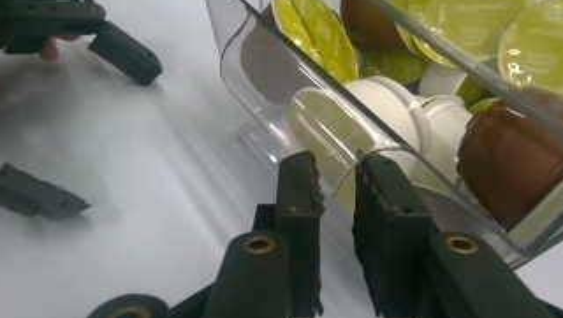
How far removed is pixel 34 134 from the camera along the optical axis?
0.23m

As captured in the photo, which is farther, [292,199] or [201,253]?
[201,253]

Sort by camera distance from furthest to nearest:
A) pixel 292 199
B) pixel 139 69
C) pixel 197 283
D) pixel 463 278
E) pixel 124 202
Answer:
pixel 139 69 → pixel 124 202 → pixel 197 283 → pixel 292 199 → pixel 463 278

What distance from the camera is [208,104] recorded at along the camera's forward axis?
24.3 cm

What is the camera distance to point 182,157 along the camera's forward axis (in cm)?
22.1

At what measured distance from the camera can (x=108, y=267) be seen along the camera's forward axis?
7.36 inches

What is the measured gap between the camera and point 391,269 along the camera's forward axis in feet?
0.24

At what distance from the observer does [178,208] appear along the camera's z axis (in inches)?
8.00

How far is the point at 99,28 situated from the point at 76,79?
0.05 meters

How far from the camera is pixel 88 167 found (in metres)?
0.22

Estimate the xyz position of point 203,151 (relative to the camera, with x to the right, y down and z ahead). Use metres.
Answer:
(-0.045, -0.004, 0.223)

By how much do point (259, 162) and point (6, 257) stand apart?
0.13 m

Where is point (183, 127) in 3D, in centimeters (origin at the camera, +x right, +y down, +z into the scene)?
(-5.8, -1.9, 23.3)

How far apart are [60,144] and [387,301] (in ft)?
0.71

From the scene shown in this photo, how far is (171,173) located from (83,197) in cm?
4.7

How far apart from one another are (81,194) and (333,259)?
13.8 cm

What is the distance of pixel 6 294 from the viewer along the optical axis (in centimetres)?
18.3

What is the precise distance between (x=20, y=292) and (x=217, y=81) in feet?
0.51

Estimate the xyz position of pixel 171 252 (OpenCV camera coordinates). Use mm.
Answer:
(-54, 46, 190)

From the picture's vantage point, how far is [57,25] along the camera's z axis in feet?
0.68

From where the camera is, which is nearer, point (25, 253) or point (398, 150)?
point (398, 150)

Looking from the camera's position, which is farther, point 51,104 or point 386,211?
point 51,104

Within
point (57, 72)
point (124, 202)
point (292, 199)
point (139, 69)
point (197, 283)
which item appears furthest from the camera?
point (57, 72)
